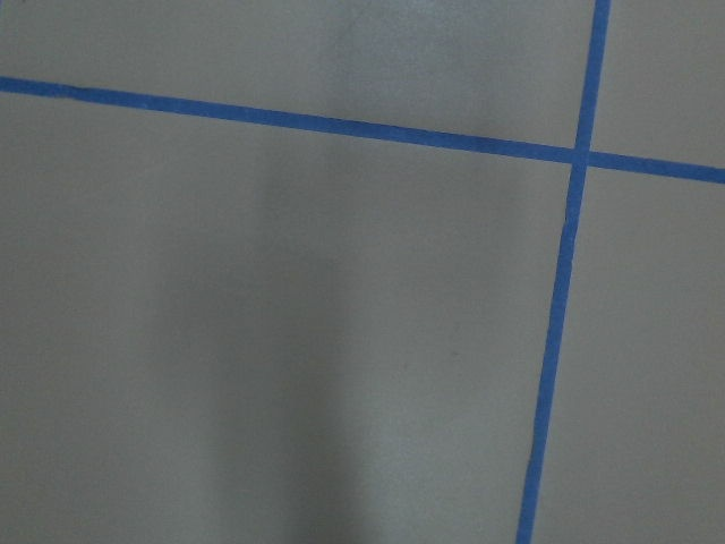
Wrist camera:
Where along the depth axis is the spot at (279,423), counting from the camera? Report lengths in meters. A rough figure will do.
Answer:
0.35 m or so.
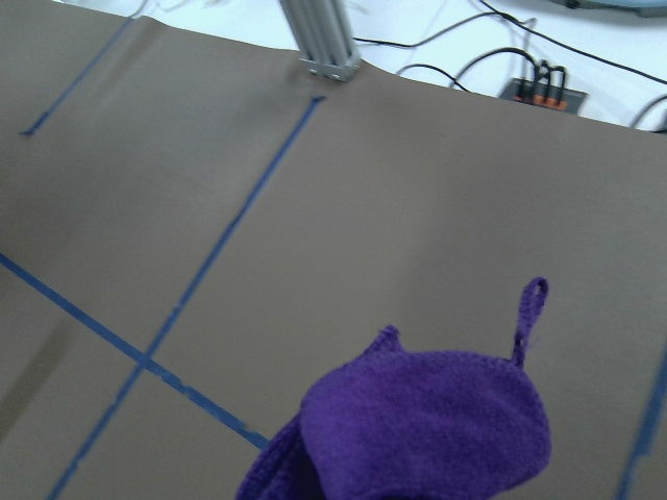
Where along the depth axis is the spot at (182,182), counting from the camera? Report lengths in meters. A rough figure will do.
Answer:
0.57 m or so.
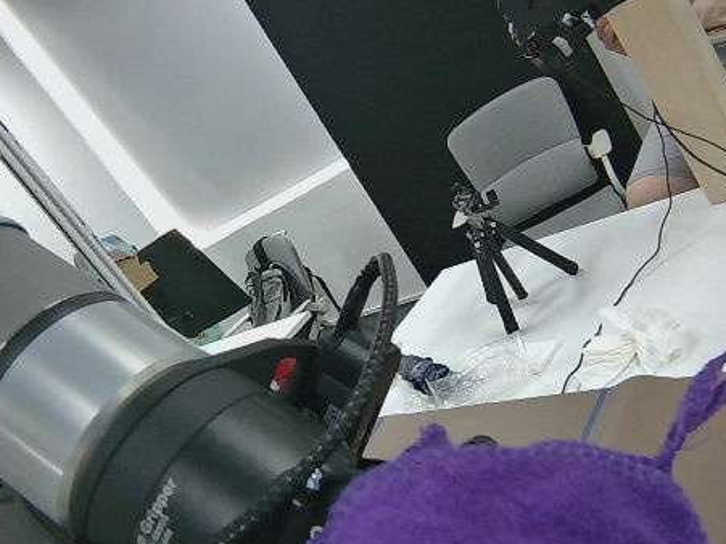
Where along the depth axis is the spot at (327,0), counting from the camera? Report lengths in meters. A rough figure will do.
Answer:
2.83 m or so.
